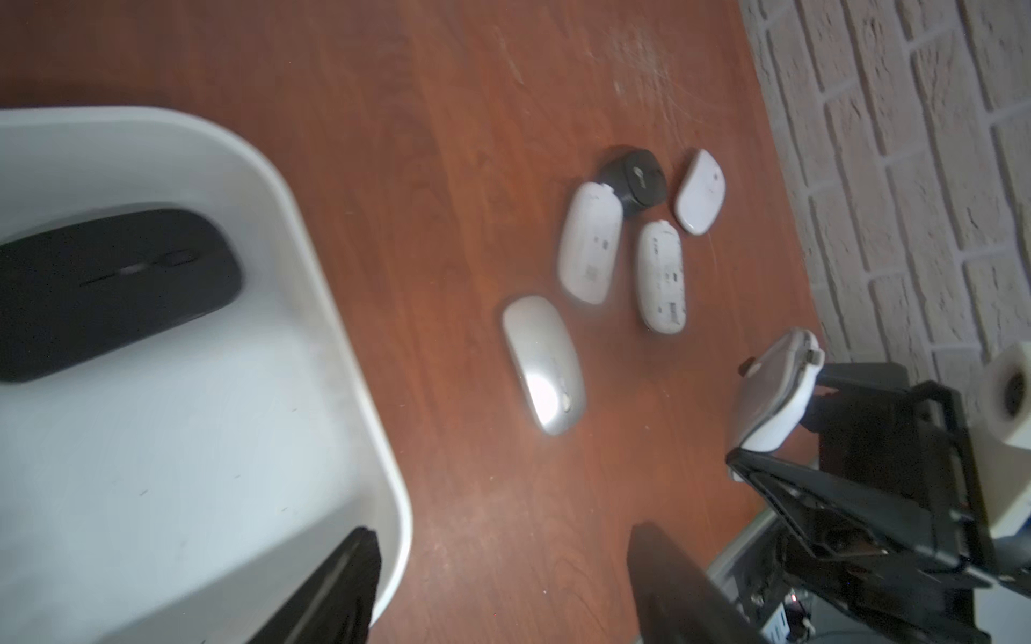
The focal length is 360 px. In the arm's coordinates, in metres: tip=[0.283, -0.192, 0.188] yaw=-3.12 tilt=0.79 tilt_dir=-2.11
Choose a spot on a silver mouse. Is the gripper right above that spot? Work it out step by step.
Silver mouse: at (542, 350)
Where the gripper would land: (384, 453)
Offset right in the image ≈ 0.116 m
Offset up in the image ≈ 0.071 m
Image right, in the arm's axes = (cos(yaw), sin(yaw)) = (cos(-3.12), sin(-3.12)) = (-1.000, -0.022)
Image up, in the arm's axes = (-sin(yaw), cos(yaw)) = (0.022, -1.000)
Move = offset right × image right + offset up × image up = 0.116 × (-1.000, -0.022) + 0.071 × (0.022, -1.000) = (-0.114, -0.074) m
Goal = tip + move = (0.283, -0.192) + (-0.114, -0.074) = (0.169, -0.266) m
Length of the move = √((-0.114)² + (-0.074)²) = 0.136 m
Lined up (within 0.02 m)? 0.136 ≥ 0.02, so no
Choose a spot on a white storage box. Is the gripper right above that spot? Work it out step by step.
White storage box: at (198, 457)
Where the gripper would land: (384, 453)
Offset right in the image ≈ -0.099 m
Offset up in the image ≈ 0.005 m
Image right, in the arm's axes = (cos(yaw), sin(yaw)) = (cos(-3.12), sin(-3.12)) = (-1.000, -0.022)
Image up, in the arm's axes = (-sin(yaw), cos(yaw)) = (0.022, -1.000)
Move = offset right × image right + offset up × image up = -0.099 × (-1.000, -0.022) + 0.005 × (0.022, -1.000) = (0.099, -0.003) m
Goal = tip + move = (0.283, -0.192) + (0.099, -0.003) = (0.382, -0.195) m
Length of the move = √(0.099² + (-0.003)²) = 0.099 m
Lined up (within 0.02 m)? 0.099 ≥ 0.02, so no
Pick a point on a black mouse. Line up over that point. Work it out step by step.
Black mouse: at (109, 280)
Where the gripper would land: (384, 453)
Offset right in the image ≈ -0.137 m
Offset up in the image ≈ 0.087 m
Image right, in the arm's axes = (cos(yaw), sin(yaw)) = (cos(-3.12), sin(-3.12)) = (-1.000, -0.022)
Image up, in the arm's axes = (-sin(yaw), cos(yaw)) = (0.022, -1.000)
Move = offset right × image right + offset up × image up = -0.137 × (-1.000, -0.022) + 0.087 × (0.022, -1.000) = (0.139, -0.084) m
Goal = tip + move = (0.283, -0.192) + (0.139, -0.084) = (0.422, -0.276) m
Length of the move = √(0.139² + (-0.084)²) = 0.162 m
Lined up to begin with (within 0.02 m)? 0.162 ≥ 0.02, so no
